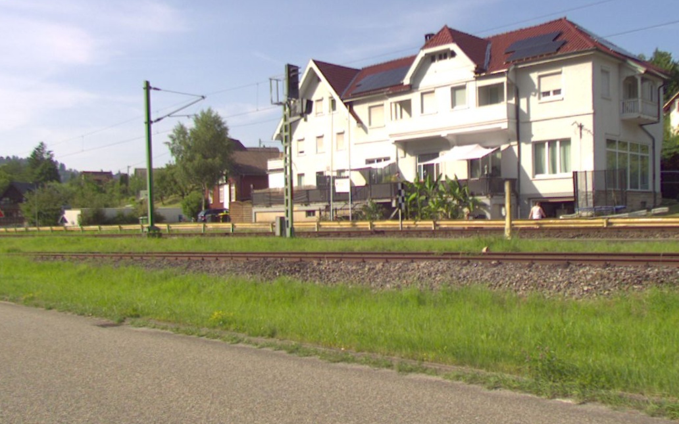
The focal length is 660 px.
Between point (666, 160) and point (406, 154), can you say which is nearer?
point (406, 154)

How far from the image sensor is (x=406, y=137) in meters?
41.5

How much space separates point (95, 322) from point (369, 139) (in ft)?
112

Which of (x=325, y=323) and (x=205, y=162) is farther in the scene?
(x=205, y=162)

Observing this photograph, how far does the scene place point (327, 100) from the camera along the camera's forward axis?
159 feet

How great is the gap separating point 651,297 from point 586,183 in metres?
26.4

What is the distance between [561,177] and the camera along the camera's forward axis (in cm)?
3499

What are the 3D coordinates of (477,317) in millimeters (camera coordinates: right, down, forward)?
(2022, 1501, 9425)

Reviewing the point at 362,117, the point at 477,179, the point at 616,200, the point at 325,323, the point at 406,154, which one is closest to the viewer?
the point at 325,323

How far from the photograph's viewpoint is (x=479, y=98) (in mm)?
38073

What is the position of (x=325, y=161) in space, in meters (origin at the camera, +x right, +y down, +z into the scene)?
(-1.01, -3.64, 49.01)

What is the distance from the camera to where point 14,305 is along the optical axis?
1589 cm

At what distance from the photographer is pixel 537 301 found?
9.95 meters

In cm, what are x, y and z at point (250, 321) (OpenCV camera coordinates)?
(-138, 165, 1029)

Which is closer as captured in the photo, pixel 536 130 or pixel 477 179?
pixel 536 130

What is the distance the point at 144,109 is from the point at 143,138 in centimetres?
138

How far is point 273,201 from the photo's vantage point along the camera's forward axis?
48.4m

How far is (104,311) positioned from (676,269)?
1025 cm

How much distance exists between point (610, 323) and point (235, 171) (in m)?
61.6

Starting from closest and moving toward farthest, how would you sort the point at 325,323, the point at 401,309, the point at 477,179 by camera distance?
the point at 325,323, the point at 401,309, the point at 477,179

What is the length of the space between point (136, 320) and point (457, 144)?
30.6 m

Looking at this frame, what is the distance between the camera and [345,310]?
33.7 ft

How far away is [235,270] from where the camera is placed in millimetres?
16643
